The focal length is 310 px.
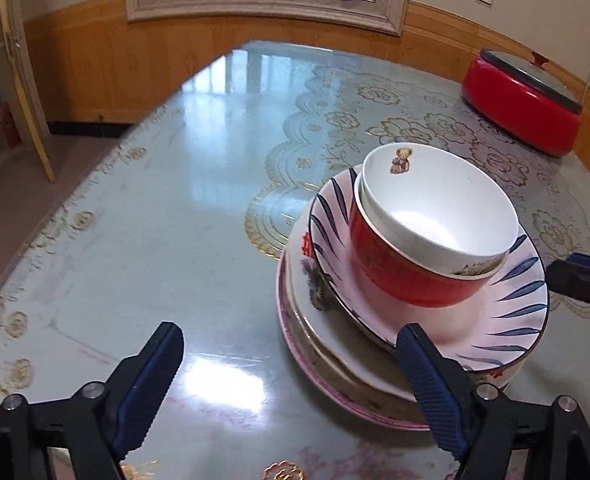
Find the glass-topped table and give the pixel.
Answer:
(138, 215)

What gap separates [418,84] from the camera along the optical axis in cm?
64.6

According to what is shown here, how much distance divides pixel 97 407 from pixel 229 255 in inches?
8.14

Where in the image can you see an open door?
[18,51]

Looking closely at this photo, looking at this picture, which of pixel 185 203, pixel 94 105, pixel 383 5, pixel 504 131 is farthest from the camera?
pixel 94 105

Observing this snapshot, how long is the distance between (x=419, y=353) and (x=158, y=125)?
448 millimetres

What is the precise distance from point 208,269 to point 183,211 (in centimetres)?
7.8

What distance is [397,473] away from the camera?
15.6 centimetres

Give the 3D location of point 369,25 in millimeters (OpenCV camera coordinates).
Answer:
(328, -933, 1113)

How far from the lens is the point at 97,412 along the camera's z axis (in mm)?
59

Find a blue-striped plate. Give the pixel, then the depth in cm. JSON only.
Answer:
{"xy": [510, 306], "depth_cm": 18.7}

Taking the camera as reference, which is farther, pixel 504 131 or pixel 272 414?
pixel 504 131

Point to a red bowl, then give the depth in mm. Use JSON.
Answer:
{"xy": [393, 271], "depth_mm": 172}

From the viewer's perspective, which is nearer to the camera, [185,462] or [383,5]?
[185,462]

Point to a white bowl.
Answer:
(434, 199)

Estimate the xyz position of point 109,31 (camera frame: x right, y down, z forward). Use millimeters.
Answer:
(-1054, -1194, 1271)

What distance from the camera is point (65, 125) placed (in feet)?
5.868

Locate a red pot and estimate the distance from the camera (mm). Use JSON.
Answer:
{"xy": [520, 107], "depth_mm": 478}

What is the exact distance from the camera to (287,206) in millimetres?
314

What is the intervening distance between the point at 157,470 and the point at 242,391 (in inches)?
3.24

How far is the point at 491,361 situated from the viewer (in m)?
0.142

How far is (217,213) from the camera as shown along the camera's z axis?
29.9cm

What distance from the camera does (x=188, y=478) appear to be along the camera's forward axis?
0.145 metres
